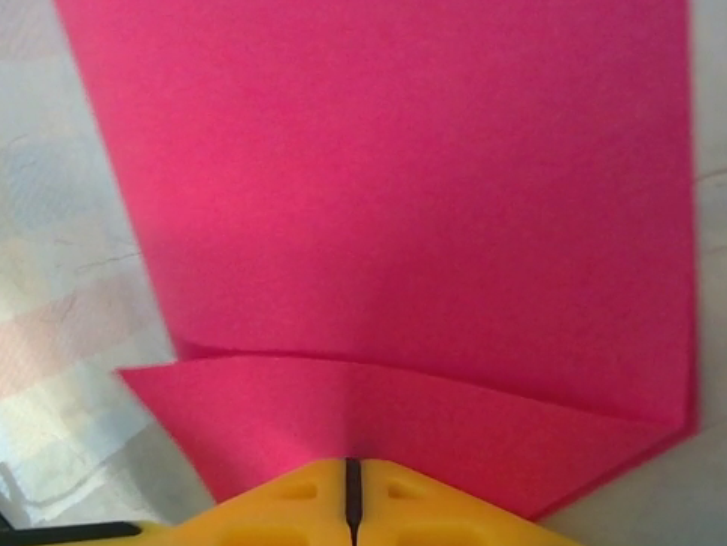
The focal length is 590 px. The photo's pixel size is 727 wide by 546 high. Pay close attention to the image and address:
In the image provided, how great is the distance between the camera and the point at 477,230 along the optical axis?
6.1cm

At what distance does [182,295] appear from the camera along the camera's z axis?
0.345 feet

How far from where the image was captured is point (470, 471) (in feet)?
0.25

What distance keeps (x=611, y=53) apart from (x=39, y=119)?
11.8 cm

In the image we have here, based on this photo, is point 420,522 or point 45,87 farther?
point 45,87

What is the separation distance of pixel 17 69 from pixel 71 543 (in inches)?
4.04

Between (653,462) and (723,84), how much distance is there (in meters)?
0.04

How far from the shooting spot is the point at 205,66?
0.256 ft

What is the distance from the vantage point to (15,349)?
0.681ft

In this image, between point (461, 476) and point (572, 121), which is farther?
point (461, 476)

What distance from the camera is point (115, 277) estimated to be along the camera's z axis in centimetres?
12.9

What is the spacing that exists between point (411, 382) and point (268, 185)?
3.2 centimetres

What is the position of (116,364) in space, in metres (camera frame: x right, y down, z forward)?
(-0.063, 0.024, 0.149)

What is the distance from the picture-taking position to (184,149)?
0.09 m

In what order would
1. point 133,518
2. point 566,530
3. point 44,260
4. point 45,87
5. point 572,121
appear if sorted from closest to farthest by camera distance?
1. point 572,121
2. point 566,530
3. point 45,87
4. point 44,260
5. point 133,518

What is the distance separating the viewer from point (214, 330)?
0.337 ft

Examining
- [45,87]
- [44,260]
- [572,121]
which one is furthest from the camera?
[44,260]

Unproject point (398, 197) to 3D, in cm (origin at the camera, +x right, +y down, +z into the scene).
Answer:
(0.4, -0.8, 6.6)

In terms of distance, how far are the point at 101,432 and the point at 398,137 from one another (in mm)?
156

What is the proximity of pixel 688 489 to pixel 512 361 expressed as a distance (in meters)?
0.02

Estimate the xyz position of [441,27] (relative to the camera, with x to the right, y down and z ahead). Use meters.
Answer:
(0.007, -0.023, 0.056)

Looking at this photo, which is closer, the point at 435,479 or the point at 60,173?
the point at 435,479

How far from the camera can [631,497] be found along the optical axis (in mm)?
65
